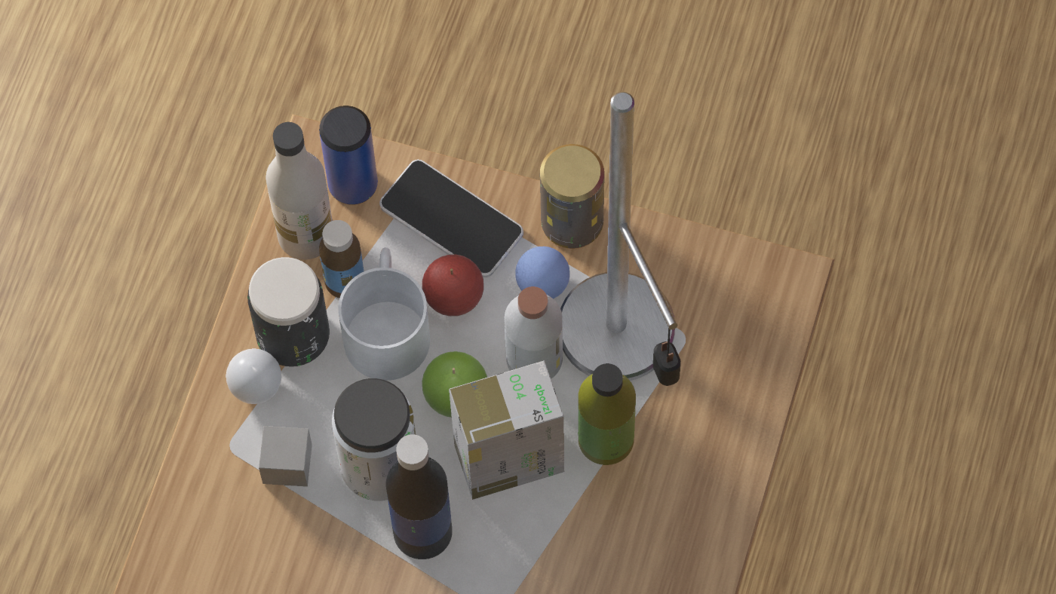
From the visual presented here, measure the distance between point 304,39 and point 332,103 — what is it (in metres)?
0.102

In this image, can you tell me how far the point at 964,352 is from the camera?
4.017 meters

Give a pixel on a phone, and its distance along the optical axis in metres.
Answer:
[451, 217], 3.406 metres

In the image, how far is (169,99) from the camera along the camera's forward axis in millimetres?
4176

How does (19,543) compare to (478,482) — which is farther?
(19,543)

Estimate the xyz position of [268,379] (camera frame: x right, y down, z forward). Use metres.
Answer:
(-0.264, 0.084, 3.292)

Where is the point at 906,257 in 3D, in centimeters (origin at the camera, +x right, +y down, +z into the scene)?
(47.6, -5.0, 407.1)

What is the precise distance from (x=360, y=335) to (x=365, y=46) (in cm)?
92.3

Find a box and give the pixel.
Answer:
(508, 430)

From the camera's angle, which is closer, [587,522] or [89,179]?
[587,522]

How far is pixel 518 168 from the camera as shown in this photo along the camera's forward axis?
412.9 cm

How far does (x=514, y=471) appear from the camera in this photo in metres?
3.250

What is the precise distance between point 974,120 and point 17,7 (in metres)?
1.253

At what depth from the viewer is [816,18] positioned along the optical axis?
421.1 cm

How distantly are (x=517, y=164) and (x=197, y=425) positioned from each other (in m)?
0.921

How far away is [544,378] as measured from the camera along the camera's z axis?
317.2 centimetres

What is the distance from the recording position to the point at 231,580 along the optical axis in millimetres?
3256

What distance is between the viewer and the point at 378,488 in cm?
324.9
